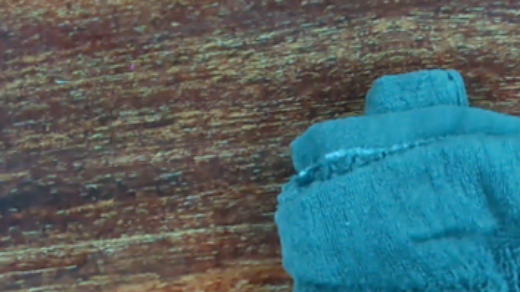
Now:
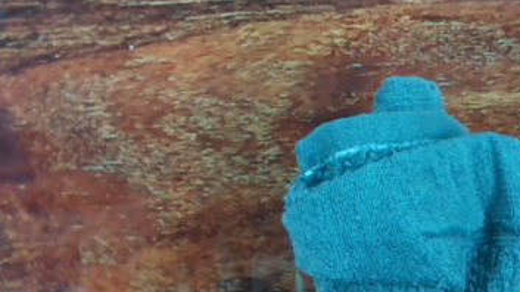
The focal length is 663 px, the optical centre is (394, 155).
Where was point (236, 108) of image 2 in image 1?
out of view
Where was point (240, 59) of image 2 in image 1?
out of view
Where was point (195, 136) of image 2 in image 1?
out of view
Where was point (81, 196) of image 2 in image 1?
out of view
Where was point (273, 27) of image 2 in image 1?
out of view
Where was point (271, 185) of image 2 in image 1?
out of view
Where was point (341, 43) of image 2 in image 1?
out of view
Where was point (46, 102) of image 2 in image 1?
out of view
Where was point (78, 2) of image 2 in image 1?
out of view
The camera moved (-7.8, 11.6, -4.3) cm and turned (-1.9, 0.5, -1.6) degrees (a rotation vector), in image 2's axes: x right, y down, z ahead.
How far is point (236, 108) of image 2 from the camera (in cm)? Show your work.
Same point in image 1: out of view, so can't triangulate
Estimated depth ~ 34.0 cm
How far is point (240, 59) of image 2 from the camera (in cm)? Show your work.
Same point in image 1: out of view, so can't triangulate
Estimated depth ~ 33.9 cm
